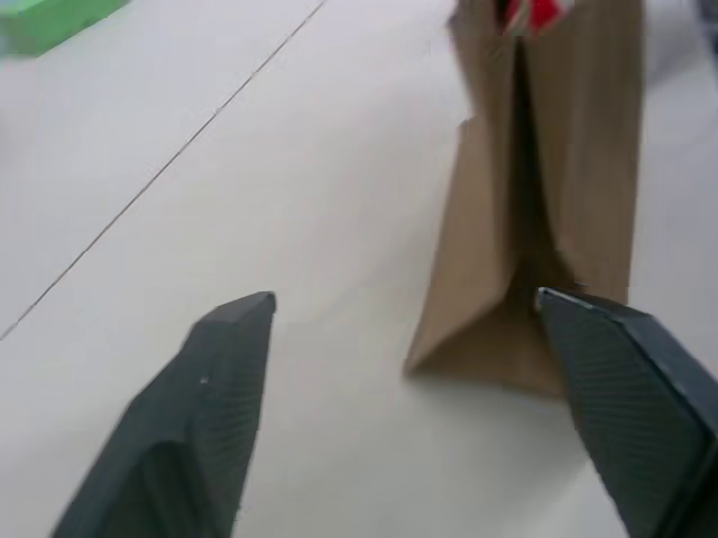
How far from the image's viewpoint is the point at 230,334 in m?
0.072

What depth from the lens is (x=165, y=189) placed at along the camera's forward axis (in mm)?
287

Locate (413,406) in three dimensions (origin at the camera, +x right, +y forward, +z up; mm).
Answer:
(22, 161, -49)

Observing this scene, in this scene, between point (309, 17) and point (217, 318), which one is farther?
point (309, 17)

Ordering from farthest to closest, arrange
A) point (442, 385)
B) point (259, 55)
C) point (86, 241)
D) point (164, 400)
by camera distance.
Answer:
point (259, 55), point (86, 241), point (442, 385), point (164, 400)

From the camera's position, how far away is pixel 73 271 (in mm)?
252

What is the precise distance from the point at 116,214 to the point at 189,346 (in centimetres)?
24.6

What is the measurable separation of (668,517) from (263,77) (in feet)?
1.230

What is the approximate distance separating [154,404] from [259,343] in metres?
0.027

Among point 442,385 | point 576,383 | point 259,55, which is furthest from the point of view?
point 259,55

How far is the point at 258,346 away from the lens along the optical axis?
8.5 centimetres

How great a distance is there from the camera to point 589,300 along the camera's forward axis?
8.4 cm

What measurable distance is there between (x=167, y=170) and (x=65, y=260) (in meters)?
0.085

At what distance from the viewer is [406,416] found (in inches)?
6.26

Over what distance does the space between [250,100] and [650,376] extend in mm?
338

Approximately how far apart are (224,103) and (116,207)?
0.121 meters

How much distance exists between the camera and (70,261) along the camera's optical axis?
0.257 meters

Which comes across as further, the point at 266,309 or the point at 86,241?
the point at 86,241

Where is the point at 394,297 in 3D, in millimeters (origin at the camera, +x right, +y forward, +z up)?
(18, 195, -11)

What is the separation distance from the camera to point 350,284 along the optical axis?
20.5 cm

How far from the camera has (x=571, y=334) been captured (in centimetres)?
8.6

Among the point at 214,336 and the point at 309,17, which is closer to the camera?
the point at 214,336

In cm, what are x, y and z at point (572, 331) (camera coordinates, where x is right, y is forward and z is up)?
(4.3, 8.6, -1.2)
